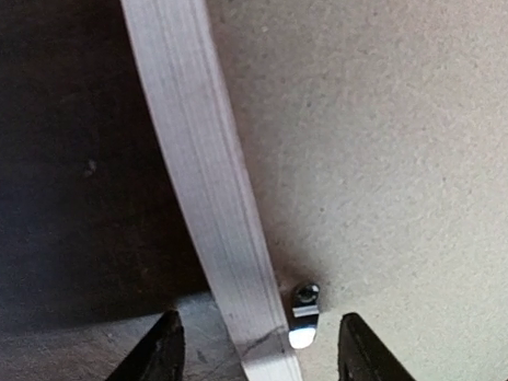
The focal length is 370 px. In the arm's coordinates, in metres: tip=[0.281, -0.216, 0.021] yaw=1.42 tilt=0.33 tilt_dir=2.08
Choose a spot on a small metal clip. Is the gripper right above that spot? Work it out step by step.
Small metal clip: pixel (302, 316)
Where the gripper would land: (261, 331)
Offset right in the picture: about 0.015 m
Offset up in the picture: about -0.003 m
Picture right, in the arm's axes = (cos(yaw), sin(yaw)) = (cos(1.42), sin(1.42)) = (0.150, 0.989)
Picture up, in the arm's axes = (-sin(yaw), cos(yaw)) = (-0.989, 0.150)
Move = offset right * picture right + offset up * picture up = 0.015 * (0.150, 0.989) + (-0.003) * (-0.989, 0.150) = (0.005, 0.014) m
Goal = tip + move = (0.281, -0.216) + (0.005, 0.014) = (0.286, -0.202) m
Distance to move = sqrt(0.005^2 + 0.014^2) = 0.015 m
Lined up (within 0.02 m)? 0.015 < 0.02, so yes
